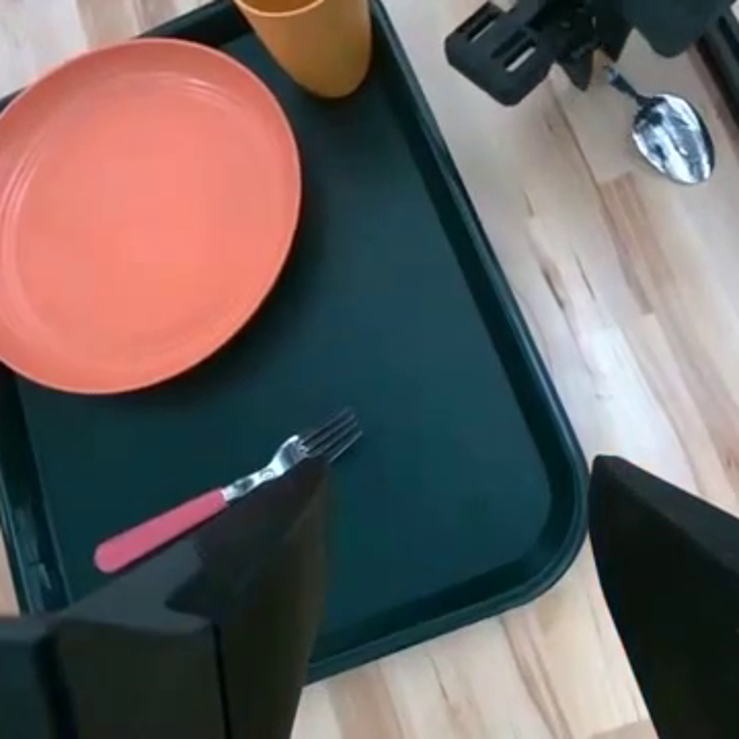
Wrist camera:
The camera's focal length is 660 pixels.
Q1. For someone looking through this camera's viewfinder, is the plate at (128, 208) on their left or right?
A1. left

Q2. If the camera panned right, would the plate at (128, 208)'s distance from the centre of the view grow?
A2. yes

